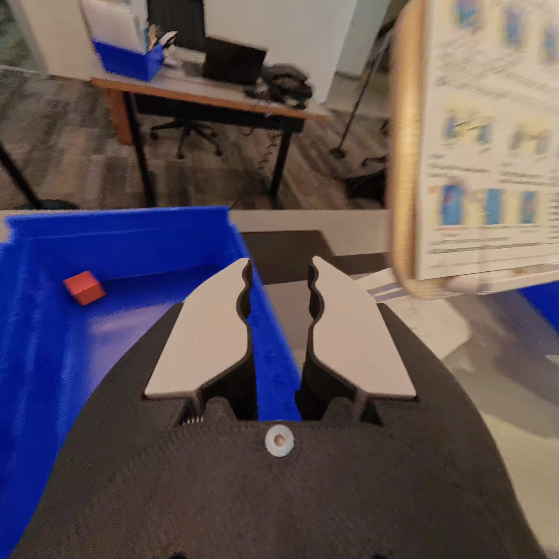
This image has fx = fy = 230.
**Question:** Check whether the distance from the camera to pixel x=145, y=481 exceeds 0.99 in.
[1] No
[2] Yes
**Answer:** 2

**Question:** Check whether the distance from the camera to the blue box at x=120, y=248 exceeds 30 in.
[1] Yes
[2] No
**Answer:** 2

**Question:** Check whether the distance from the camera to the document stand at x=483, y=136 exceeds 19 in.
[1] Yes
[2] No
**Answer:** 2

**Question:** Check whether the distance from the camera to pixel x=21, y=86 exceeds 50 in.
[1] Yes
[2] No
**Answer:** 1

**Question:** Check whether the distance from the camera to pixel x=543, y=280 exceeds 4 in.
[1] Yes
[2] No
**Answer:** 1

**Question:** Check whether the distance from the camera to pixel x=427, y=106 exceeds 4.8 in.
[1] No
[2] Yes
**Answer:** 2

